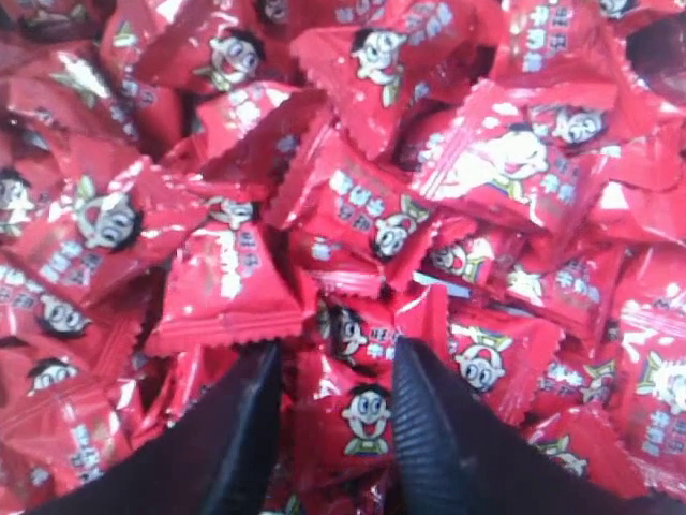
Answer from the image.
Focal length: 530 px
**How far does the TCP still need to travel forward to reach the level of the red candies near (364, 215)?**
Around 0.8 cm

**left/right + up/down from the gripper axis to the red candies near (364, 215)**
0.6 cm to the right and 3.6 cm up

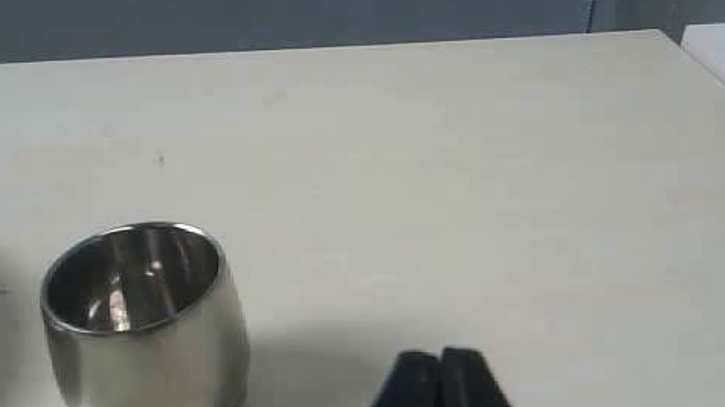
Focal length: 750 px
**How far does the TCP still need to travel forward to reach the level of the cup?**
Around 13.7 cm

